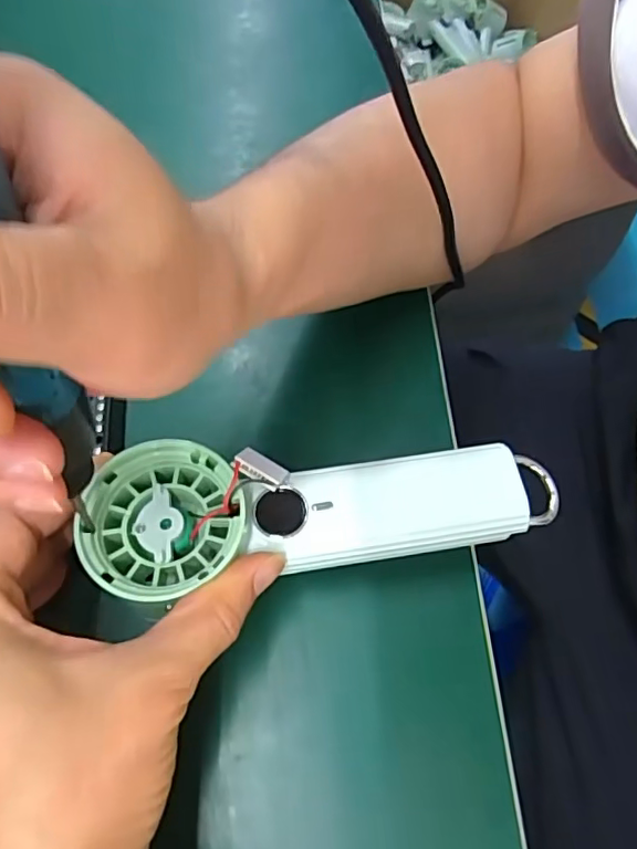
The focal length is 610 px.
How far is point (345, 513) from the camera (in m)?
0.231
